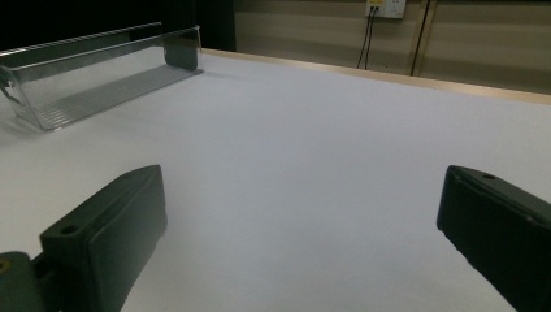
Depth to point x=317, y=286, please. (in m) 0.160 m.
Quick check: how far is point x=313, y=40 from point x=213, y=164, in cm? 149.1 cm.
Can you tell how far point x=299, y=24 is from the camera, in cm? 156.7 cm.
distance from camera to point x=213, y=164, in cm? 26.0 cm.
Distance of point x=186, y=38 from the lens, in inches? 17.0 in.
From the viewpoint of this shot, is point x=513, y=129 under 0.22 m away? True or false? False.
